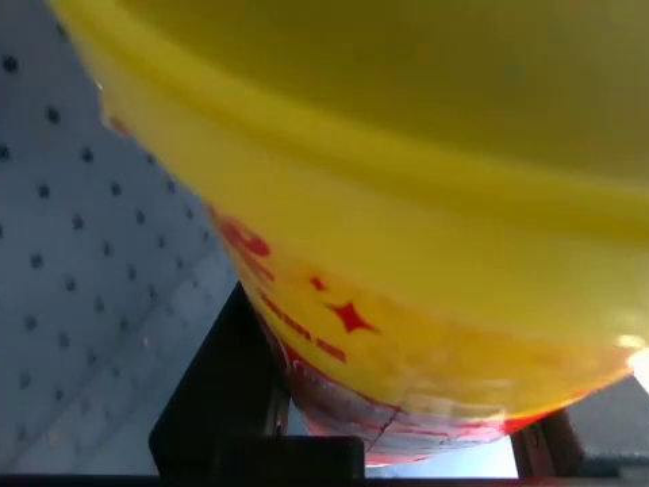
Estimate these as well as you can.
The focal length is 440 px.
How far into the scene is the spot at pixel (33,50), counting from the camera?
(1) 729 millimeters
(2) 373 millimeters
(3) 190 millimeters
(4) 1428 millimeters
3
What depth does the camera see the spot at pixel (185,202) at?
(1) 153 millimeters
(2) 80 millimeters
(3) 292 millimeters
3
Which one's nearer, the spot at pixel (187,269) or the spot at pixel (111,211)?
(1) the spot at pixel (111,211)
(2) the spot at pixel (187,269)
1
